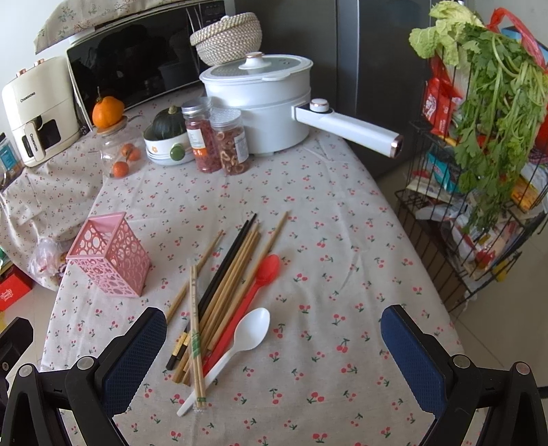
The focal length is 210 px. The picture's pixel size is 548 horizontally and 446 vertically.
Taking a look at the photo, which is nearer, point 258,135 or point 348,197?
point 348,197

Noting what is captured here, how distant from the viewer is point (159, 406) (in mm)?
213

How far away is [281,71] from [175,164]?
0.299 m

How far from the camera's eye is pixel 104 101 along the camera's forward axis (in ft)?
1.352

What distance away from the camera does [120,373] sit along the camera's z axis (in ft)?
0.214

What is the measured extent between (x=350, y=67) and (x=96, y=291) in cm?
72.9

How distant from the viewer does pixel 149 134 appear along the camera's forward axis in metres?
0.500

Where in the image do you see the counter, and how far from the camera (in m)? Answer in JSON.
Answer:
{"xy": [342, 219], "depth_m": 0.384}

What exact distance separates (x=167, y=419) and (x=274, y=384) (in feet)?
0.426

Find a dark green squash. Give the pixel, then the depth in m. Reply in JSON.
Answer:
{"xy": [168, 137], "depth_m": 0.491}

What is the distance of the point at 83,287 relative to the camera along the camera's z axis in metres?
0.327

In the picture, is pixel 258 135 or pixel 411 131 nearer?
pixel 258 135

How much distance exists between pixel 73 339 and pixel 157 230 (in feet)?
0.776

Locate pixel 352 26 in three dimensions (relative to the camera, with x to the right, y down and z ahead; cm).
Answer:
(18.6, -48.8, 44.1)

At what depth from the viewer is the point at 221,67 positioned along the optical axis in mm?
465

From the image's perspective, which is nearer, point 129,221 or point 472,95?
point 472,95

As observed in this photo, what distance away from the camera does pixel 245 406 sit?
0.215m

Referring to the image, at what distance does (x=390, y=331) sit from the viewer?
0.314 feet

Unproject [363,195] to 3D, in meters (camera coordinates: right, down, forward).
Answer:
(0.153, -0.060, 0.417)
